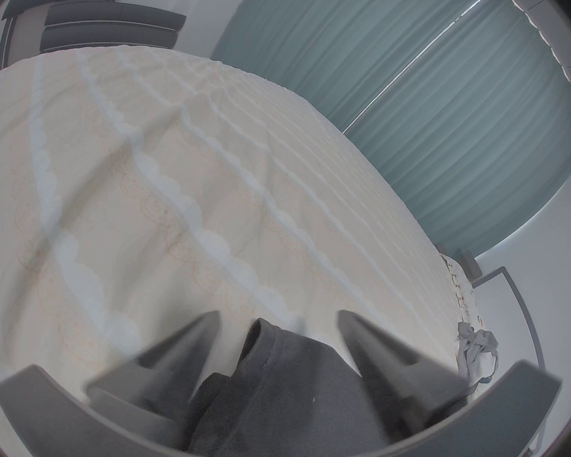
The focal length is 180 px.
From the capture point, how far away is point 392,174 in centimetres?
131.0

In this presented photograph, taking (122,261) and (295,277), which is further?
(295,277)

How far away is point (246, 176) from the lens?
0.563ft

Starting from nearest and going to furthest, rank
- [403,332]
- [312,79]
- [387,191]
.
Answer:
[403,332]
[387,191]
[312,79]

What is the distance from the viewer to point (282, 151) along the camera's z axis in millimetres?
261

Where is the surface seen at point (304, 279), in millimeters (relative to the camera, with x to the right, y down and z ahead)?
(16, 43, 147)

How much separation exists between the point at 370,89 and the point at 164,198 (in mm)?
1627

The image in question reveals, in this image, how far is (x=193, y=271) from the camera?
9.6 centimetres

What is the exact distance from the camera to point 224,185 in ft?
0.484

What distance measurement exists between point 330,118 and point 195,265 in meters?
1.593

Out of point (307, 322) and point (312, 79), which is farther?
point (312, 79)

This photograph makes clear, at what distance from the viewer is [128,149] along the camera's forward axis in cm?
9.9

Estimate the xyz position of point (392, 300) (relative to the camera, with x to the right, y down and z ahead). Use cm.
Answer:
(15.6, 10.4, 22.5)

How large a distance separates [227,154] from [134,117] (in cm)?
10.6

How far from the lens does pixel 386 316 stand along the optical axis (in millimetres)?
195

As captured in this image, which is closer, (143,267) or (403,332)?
(143,267)

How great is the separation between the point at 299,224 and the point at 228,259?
9.0cm

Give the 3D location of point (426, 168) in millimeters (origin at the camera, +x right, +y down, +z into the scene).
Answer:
(1163, -487, 1178)

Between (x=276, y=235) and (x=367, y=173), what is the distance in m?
0.630

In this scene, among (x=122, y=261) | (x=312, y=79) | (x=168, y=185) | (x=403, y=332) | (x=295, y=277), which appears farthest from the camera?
(x=312, y=79)

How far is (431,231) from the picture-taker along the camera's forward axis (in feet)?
4.506

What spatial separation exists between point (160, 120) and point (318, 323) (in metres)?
0.237

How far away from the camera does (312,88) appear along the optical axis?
4.080 ft
